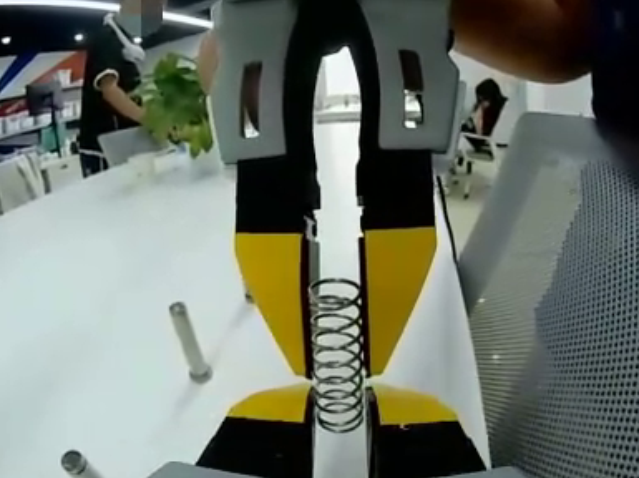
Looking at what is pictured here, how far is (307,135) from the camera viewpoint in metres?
0.11

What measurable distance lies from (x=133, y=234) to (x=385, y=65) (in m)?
0.50

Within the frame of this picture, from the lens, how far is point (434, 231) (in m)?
0.10

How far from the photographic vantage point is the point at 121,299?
0.32 m

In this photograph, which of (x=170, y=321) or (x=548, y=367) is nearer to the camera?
(x=548, y=367)

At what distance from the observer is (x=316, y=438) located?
17.0 cm

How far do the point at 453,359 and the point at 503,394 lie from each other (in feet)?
0.15

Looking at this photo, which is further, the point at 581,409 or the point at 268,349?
the point at 268,349

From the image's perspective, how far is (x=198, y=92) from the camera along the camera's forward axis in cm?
73.6

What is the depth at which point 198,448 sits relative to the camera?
0.537ft

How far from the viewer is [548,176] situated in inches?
8.80

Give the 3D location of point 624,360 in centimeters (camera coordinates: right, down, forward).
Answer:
(13.9, 6.0, 10.9)

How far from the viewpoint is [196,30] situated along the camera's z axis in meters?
4.59

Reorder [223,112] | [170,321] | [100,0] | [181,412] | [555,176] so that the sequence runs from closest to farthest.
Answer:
1. [223,112]
2. [181,412]
3. [555,176]
4. [170,321]
5. [100,0]

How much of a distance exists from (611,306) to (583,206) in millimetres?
74

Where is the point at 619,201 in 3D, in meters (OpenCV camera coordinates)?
(0.166, -0.019, 0.142)

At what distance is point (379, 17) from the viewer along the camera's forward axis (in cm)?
9.7

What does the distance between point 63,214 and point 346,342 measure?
2.661ft

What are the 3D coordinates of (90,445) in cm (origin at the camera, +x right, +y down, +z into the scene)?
(-14.4, 12.8, 15.4)

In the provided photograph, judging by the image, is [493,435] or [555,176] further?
[555,176]

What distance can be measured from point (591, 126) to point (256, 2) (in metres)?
0.22

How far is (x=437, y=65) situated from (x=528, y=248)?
19.2 cm

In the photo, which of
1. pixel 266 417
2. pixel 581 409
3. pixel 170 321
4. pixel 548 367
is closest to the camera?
pixel 266 417
